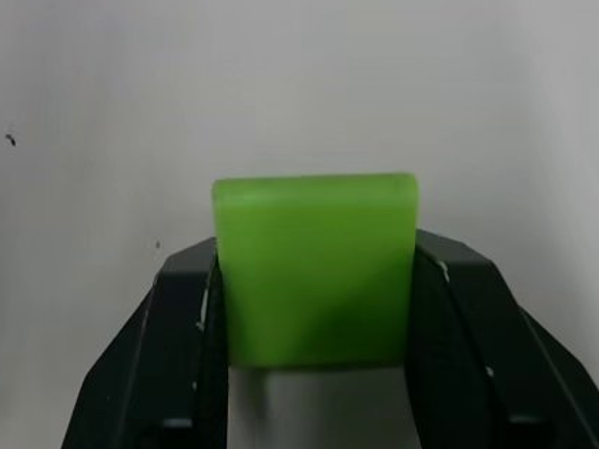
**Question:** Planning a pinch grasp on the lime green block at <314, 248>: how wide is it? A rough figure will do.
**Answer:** 3 cm

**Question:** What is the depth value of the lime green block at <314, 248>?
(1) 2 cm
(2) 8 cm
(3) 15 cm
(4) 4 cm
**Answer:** 2

